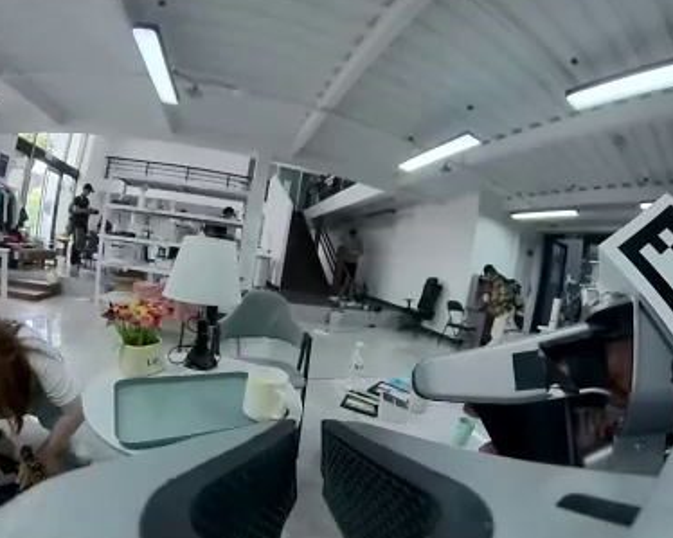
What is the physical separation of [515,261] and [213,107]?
618.6 centimetres

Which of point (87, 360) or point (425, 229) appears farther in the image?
point (425, 229)

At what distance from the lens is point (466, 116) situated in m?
2.78

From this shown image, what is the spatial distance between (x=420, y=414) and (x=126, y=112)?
15.549 ft

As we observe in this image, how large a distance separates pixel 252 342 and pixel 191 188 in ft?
7.60

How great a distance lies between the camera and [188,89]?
2.23 m

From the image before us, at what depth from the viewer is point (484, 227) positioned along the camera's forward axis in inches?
195.65

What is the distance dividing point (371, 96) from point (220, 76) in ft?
5.42

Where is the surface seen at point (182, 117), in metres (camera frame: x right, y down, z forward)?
(-2.148, -2.231, 3.325)

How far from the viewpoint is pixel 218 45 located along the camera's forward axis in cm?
202.9

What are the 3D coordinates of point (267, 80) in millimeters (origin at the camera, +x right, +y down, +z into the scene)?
(-702, -2065, 2603)

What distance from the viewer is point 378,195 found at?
5.52m

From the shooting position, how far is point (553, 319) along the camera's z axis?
8.370 ft

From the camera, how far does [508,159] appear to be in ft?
11.35

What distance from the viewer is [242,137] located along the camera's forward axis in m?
3.93

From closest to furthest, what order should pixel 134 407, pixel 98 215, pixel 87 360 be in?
pixel 134 407
pixel 87 360
pixel 98 215

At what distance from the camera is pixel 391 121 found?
321.1 cm

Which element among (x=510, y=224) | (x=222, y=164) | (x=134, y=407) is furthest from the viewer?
(x=510, y=224)

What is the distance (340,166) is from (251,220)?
185.0 centimetres

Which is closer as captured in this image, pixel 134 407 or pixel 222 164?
pixel 134 407

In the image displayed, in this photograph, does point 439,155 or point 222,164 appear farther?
point 222,164

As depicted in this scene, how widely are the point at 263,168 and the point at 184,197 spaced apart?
130.1 cm

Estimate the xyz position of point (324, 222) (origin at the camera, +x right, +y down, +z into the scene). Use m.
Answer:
(-0.259, -1.076, 6.212)
